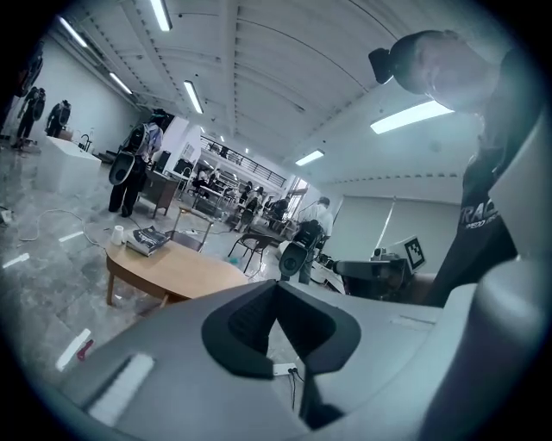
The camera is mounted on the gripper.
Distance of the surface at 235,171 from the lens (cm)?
493.3 cm
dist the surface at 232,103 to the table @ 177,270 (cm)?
334.6 cm
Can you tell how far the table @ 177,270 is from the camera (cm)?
65.8 cm
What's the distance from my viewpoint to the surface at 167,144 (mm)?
3425 mm
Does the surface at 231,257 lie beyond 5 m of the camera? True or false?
False
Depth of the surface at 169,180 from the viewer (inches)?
72.3 in
